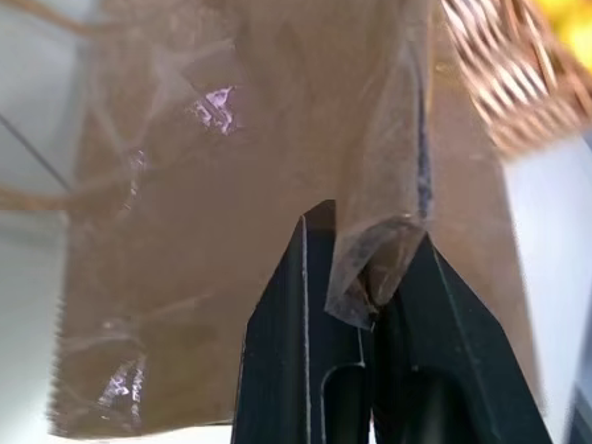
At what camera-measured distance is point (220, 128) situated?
0.487ft

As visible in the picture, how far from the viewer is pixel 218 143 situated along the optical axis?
0.15 m

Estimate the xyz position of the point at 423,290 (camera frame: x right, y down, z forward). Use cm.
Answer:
(1.6, 0.9, 6.8)

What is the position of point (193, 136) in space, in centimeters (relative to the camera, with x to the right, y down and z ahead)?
(-3.1, -2.6, 15.6)

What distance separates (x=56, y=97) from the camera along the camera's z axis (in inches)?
7.50

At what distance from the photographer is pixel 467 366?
0.204 feet

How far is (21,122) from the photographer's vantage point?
0.18 metres

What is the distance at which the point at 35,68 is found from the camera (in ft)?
0.63

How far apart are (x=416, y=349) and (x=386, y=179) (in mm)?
21

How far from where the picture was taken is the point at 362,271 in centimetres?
6.9

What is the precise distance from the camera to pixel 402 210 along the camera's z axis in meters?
0.06

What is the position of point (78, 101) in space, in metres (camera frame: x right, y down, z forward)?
(-0.082, -0.046, 0.191)

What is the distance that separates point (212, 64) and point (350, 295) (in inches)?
4.58

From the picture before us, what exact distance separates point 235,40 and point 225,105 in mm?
23

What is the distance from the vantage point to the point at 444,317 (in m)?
0.07

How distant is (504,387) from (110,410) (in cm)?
9.9

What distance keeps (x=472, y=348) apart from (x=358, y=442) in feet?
0.06
